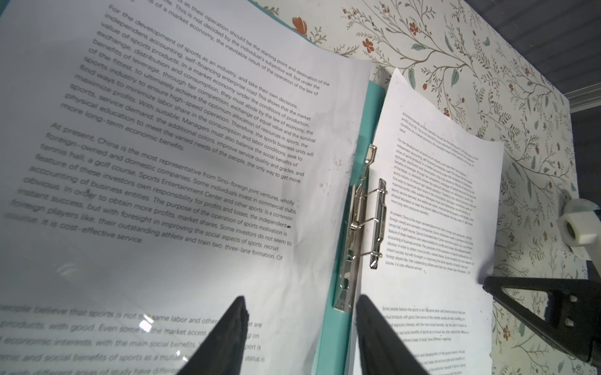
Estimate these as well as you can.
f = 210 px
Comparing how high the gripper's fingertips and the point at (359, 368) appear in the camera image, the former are higher.
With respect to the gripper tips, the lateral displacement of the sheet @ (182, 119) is 2.9 inches to the left.
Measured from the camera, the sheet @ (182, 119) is 5.4 inches away.
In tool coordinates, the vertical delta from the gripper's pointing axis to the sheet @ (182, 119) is 2.5 inches up.
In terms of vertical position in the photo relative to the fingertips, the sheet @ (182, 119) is further up.
